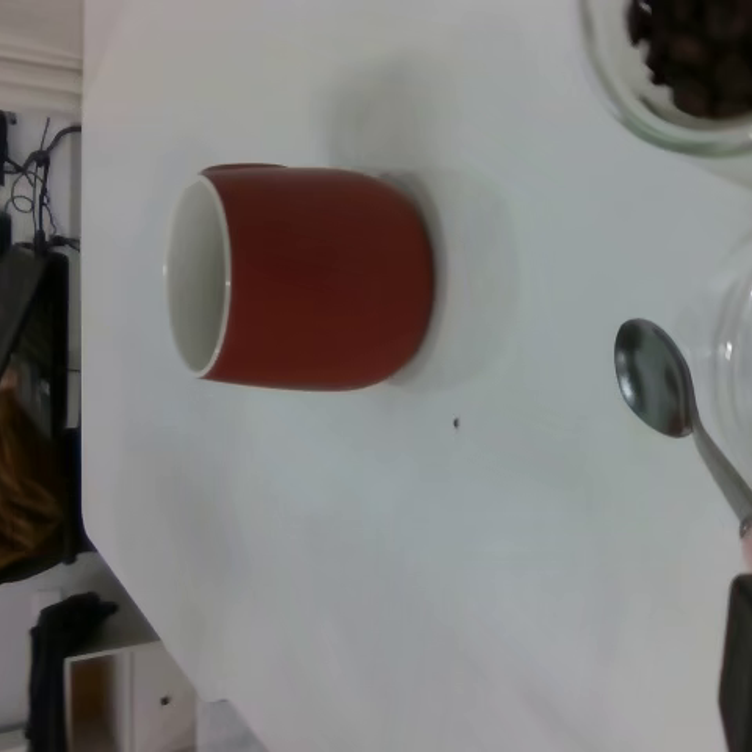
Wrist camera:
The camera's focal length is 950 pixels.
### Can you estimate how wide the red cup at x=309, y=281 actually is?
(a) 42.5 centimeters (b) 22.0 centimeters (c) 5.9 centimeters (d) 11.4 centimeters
d

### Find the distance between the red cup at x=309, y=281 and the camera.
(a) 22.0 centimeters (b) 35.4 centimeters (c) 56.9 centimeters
b

